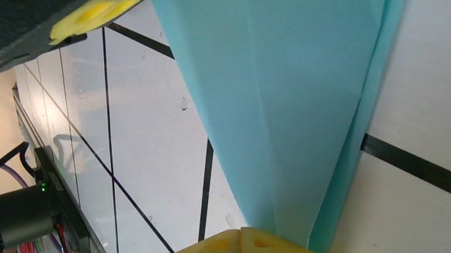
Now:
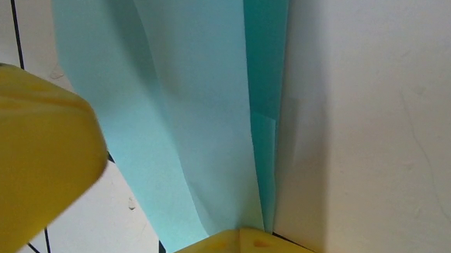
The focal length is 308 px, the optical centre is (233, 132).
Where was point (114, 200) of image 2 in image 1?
[169, 101]
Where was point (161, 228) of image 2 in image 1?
[211, 127]
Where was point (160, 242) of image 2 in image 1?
[208, 145]
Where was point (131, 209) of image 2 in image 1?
[184, 109]
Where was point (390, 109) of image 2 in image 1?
out of view
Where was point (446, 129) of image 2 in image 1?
out of view
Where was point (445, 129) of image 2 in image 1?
out of view
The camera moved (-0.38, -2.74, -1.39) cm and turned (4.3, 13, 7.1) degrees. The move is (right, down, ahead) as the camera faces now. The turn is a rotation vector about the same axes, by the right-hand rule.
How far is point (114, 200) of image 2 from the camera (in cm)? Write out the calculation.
Same point in image 1: (169, 101)
Lens distortion: small
Without the rotation = (169, 101) rotated by (-4.3, -13, -7.1) degrees = (89, 136)
Parallax in y = 136 - 200 = -64 px
Pixels from centre = 136 - 132 = 4 px
Depth = (focal length · move down - pixels from centre · move ahead) / parallax = (308 · (-2.74) - 4 · (-1.39)) / (-64) = (-843.92 - (-5.56)) / (-64) = -838.36 / (-64) = 13.1 cm
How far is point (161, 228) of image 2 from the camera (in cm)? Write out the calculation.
Same point in image 1: (211, 127)
Lens distortion: small
Without the rotation = (211, 127) rotated by (-4.3, -13, -7.1) degrees = (139, 158)
Parallax in y = 158 - 228 = -70 px
Pixels from centre = 158 - 132 = 26 px
Depth = (focal length · move down - pixels from centre · move ahead) / parallax = (308 · (-2.74) - 26 · (-1.39)) / (-70) = (-843.92 - (-36.14)) / (-70) = -807.78 / (-70) = 11.5 cm
